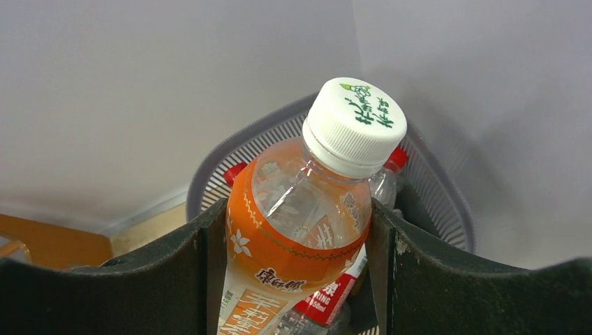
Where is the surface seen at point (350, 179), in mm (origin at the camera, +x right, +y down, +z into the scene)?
(17, 3, 104)

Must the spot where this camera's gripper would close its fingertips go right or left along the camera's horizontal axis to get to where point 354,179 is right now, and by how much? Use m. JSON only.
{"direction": "right", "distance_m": 0.020}

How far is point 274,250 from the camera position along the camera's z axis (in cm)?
10.7

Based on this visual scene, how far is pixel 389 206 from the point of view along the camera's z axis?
323mm

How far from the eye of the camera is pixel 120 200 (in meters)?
0.634

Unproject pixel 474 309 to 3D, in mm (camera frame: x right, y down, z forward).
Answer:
(32, 25, 55)

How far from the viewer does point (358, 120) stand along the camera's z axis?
0.295ft

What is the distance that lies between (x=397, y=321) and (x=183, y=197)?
2.186ft

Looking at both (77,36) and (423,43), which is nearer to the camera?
(423,43)

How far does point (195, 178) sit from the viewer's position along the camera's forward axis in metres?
0.327

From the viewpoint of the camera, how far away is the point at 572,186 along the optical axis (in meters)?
0.204

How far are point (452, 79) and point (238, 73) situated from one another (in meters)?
0.308

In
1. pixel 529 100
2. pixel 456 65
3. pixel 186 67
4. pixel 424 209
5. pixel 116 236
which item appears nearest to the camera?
pixel 529 100

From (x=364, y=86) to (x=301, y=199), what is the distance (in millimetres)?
45

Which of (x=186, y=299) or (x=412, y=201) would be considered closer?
(x=186, y=299)

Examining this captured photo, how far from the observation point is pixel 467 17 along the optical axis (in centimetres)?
22.5

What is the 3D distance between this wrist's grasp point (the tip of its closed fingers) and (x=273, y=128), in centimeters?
21.2

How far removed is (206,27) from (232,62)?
0.066 metres

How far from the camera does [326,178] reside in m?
0.107

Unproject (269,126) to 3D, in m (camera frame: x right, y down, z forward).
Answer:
(-0.036, -0.051, 0.347)

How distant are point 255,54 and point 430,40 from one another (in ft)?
0.832

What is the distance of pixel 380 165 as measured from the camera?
0.100 m

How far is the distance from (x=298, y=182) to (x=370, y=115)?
0.034 meters

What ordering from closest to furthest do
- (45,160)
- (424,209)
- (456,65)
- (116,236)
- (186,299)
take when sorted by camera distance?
(186,299)
(456,65)
(424,209)
(45,160)
(116,236)

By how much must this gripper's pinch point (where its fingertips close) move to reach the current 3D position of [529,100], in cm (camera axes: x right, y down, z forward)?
(15.8, -6.5, 5.5)

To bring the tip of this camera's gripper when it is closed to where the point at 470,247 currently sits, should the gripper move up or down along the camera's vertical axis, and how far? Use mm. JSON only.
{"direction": "down", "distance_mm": 46}

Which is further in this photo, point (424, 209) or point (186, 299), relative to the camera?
point (424, 209)
